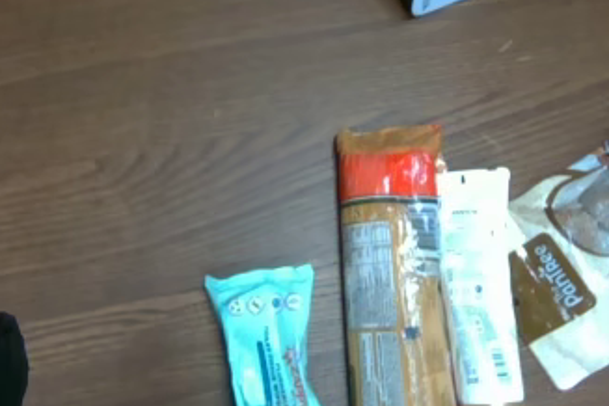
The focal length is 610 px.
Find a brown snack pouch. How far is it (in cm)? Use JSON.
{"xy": [390, 159], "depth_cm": 50.6}
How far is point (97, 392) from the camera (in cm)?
45.6
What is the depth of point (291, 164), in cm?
53.3
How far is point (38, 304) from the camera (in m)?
0.472
